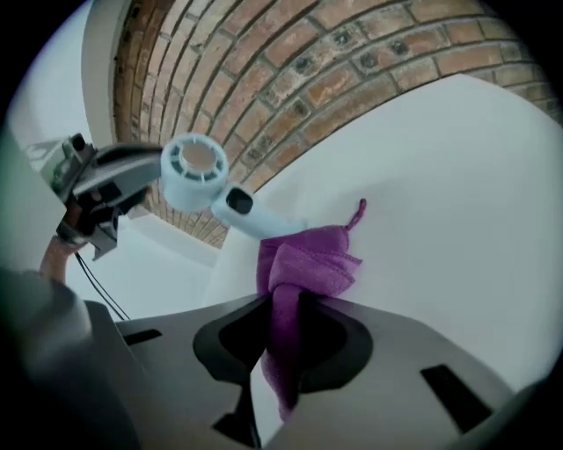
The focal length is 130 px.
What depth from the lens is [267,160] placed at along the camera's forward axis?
0.367m

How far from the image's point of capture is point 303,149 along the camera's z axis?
1.049 ft

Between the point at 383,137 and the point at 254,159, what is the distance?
33.2 cm

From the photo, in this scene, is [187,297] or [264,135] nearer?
[264,135]

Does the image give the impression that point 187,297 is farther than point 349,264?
Yes

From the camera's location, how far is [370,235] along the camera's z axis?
13.8cm

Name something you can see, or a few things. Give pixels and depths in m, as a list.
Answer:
- bunched cloth (303,259): 0.105 m

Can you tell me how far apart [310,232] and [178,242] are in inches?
51.25

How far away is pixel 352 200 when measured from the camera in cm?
17.4

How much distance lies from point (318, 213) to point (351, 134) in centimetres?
18.3

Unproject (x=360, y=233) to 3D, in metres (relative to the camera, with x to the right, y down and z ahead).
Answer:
(0.093, 0.007, 0.150)

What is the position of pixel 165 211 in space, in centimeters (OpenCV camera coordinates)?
(-86.6, -11.8, 77.9)

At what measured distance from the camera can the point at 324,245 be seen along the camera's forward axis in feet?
0.383

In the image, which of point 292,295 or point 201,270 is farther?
point 201,270

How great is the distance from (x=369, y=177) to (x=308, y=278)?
163 millimetres

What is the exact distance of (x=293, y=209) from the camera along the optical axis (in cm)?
27.3

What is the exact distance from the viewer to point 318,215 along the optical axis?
0.701 feet

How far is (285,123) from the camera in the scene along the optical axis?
270mm
